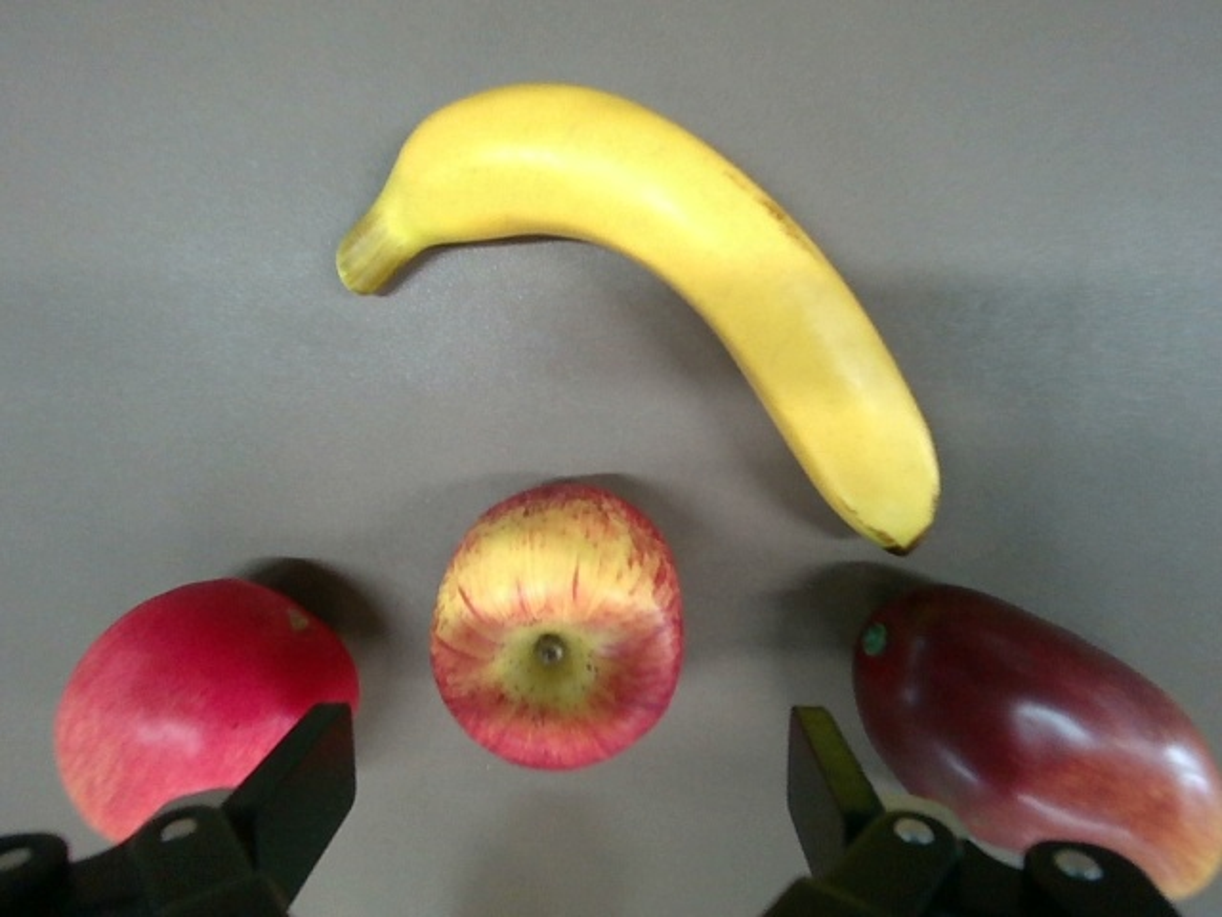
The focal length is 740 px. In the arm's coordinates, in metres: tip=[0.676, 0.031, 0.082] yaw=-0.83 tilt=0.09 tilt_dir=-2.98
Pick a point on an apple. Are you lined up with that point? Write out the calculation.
Apple: at (556, 621)
Spot straight below the gripper: (581, 695)
Offset right in the image: about -0.004 m
Offset up in the image: about 0.020 m
Image right, in the arm's axes = (cos(yaw), sin(yaw)) = (cos(-0.83), sin(-0.83)) = (0.675, -0.738)
Image up, in the arm's axes = (-sin(yaw), cos(yaw)) = (0.738, 0.675)
Move = offset right * image right + offset up * image up = -0.004 * (0.675, -0.738) + 0.020 * (0.738, 0.675) = (0.012, 0.016) m
Goal = tip + move = (0.676, 0.031) + (0.012, 0.016) = (0.688, 0.047) m
Distance to move = sqrt(0.012^2 + 0.016^2) = 0.02000 m
Lined up (within 0.02 m)? 0.02000 >= 0.02, so no
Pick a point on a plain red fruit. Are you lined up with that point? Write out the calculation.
Plain red fruit: at (197, 700)
Spot straight below the gripper: (581, 695)
Offset right in the image: about -0.101 m
Offset up in the image: about -0.002 m
Image right, in the arm's axes = (cos(yaw), sin(yaw)) = (cos(-0.83), sin(-0.83)) = (0.675, -0.738)
Image up, in the arm's axes = (-sin(yaw), cos(yaw)) = (0.738, 0.675)
Move = offset right * image right + offset up * image up = -0.101 * (0.675, -0.738) + (-0.002) * (0.738, 0.675) = (-0.070, 0.073) m
Goal = tip + move = (0.676, 0.031) + (-0.070, 0.073) = (0.606, 0.104) m
Distance to move = sqrt((-0.070)^2 + 0.073^2) = 0.101 m
Lined up (within 0.02 m)? 0.101 >= 0.02, so no
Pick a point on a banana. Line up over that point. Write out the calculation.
Banana: at (709, 287)
Spot straight below the gripper: (581, 695)
Offset right in the image: about 0.034 m
Offset up in the image: about 0.101 m
Image right, in the arm's axes = (cos(yaw), sin(yaw)) = (cos(-0.83), sin(-0.83)) = (0.675, -0.738)
Image up, in the arm's axes = (-sin(yaw), cos(yaw)) = (0.738, 0.675)
Move = offset right * image right + offset up * image up = 0.034 * (0.675, -0.738) + 0.101 * (0.738, 0.675) = (0.097, 0.043) m
Goal = tip + move = (0.676, 0.031) + (0.097, 0.043) = (0.773, 0.074) m
Distance to move = sqrt(0.097^2 + 0.043^2) = 0.106 m
Lined up before the move (within 0.02 m)? 0.106 >= 0.02, so no
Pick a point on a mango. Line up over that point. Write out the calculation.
Mango: at (1039, 730)
Spot straight below the gripper: (581, 695)
Offset right in the image: about 0.120 m
Offset up in the image: about -0.014 m
Image right, in the arm's axes = (cos(yaw), sin(yaw)) = (cos(-0.83), sin(-0.83)) = (0.675, -0.738)
Image up, in the arm's axes = (-sin(yaw), cos(yaw)) = (0.738, 0.675)
Move = offset right * image right + offset up * image up = 0.120 * (0.675, -0.738) + (-0.014) * (0.738, 0.675) = (0.071, -0.098) m
Goal = tip + move = (0.676, 0.031) + (0.071, -0.098) = (0.747, -0.067) m
Distance to move = sqrt(0.071^2 + (-0.098)^2) = 0.121 m
Lined up before the move (within 0.02 m)? 0.121 >= 0.02, so no
